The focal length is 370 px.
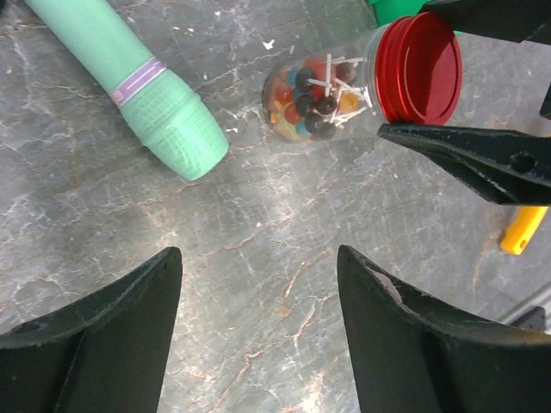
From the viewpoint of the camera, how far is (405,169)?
0.39 m

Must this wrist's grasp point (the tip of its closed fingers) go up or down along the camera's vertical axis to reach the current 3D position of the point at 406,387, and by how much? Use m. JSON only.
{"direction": "down", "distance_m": 0.019}

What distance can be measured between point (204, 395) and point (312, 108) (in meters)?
0.22

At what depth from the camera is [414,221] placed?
0.40 metres

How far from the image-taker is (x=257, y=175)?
0.29m

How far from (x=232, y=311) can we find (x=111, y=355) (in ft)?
0.68

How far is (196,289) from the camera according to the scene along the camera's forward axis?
264 millimetres

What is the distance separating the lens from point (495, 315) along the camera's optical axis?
51.0cm

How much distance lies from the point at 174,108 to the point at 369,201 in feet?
0.72

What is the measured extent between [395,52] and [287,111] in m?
0.09

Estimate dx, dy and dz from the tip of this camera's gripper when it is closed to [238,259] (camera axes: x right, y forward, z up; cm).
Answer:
(-2.1, 13.3, -2.1)

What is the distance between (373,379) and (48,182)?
0.20m

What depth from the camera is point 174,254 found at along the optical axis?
0.446ft

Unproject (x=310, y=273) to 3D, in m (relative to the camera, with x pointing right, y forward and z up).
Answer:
(0.030, 0.323, -0.058)

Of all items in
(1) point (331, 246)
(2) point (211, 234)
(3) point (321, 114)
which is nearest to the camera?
(3) point (321, 114)

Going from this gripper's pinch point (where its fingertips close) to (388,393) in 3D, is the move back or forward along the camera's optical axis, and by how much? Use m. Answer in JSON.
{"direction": "back", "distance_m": 0.060}

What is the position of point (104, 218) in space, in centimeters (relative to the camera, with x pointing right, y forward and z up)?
(-10.7, 22.8, -0.7)

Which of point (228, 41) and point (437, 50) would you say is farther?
point (228, 41)

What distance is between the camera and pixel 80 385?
0.212 feet

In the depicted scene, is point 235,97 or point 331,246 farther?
point 331,246

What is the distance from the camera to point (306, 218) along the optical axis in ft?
1.05

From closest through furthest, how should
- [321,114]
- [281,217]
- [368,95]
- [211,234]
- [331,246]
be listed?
1. [368,95]
2. [321,114]
3. [211,234]
4. [281,217]
5. [331,246]

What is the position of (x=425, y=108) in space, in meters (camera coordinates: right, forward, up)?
(0.081, 0.204, 0.053)

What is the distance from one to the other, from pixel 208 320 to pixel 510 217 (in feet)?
1.50

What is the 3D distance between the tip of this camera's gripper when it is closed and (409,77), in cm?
12.4

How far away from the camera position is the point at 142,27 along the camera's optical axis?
0.779ft

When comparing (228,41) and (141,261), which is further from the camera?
(228,41)
